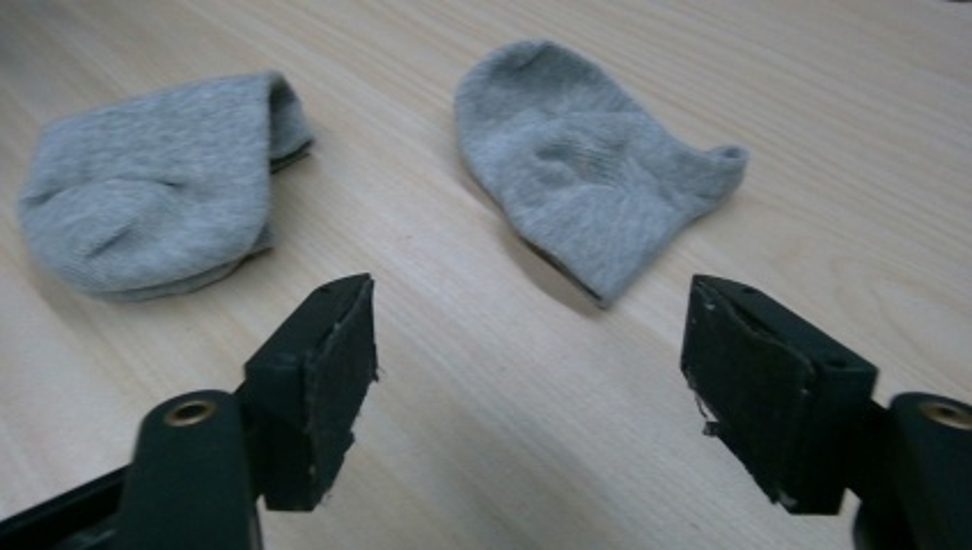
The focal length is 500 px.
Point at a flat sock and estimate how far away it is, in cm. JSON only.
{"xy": [585, 161], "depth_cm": 17.3}
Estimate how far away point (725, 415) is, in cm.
8.6
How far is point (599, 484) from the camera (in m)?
0.128
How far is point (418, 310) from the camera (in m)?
0.153
